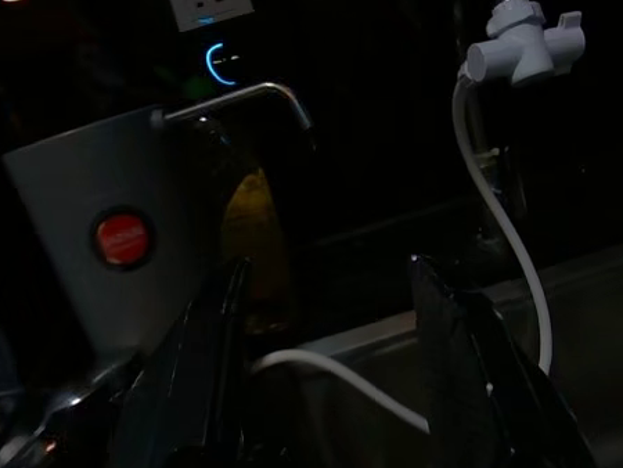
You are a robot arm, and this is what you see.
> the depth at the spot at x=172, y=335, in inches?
3.3
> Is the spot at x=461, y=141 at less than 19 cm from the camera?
Nope
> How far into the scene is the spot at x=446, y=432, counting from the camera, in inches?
3.4
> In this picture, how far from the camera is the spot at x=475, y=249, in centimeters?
59.2
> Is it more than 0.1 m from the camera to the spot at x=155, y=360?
Nope
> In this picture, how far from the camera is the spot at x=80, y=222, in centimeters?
37.1
